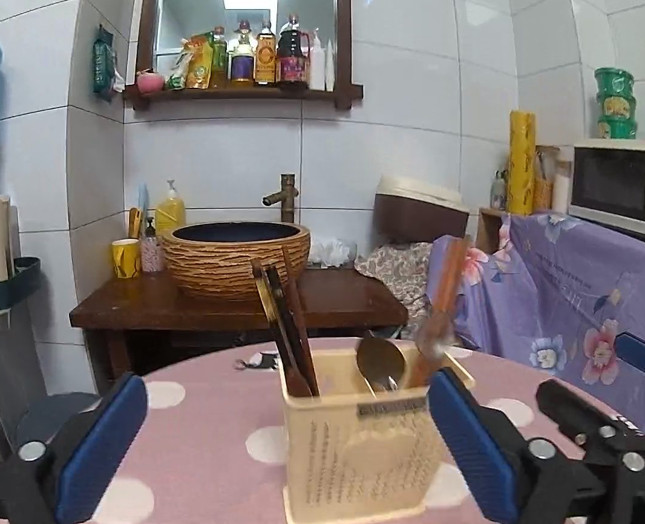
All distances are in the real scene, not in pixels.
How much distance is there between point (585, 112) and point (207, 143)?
1.271 metres

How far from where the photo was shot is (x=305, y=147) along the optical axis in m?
1.178

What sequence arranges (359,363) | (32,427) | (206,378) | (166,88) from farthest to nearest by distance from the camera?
(166,88) → (32,427) → (206,378) → (359,363)

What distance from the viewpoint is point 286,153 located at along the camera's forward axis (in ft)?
3.838

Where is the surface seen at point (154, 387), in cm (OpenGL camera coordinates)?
(-23.8, -18.1, -47.2)

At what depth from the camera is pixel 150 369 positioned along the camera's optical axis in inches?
37.10

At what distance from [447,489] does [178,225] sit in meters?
1.026

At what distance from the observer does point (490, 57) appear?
3.977 ft

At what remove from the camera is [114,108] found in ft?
3.084

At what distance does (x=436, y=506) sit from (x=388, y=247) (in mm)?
891

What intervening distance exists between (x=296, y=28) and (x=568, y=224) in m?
0.987

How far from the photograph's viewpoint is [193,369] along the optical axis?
535 millimetres

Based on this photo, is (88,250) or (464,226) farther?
(464,226)

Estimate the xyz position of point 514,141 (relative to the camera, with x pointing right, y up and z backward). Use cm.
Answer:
(66.3, 40.8, -110.4)

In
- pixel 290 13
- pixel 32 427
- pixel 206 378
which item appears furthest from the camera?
pixel 290 13

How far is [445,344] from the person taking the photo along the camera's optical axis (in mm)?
292

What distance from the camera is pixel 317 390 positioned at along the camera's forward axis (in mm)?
277

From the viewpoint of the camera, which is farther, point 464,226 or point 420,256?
point 464,226

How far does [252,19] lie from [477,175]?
3.256ft

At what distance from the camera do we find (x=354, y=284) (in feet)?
3.341

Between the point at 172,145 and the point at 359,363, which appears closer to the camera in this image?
the point at 359,363

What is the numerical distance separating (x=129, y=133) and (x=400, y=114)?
923 mm

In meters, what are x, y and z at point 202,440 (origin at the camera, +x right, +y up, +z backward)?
(-0.136, -0.208, -0.379)
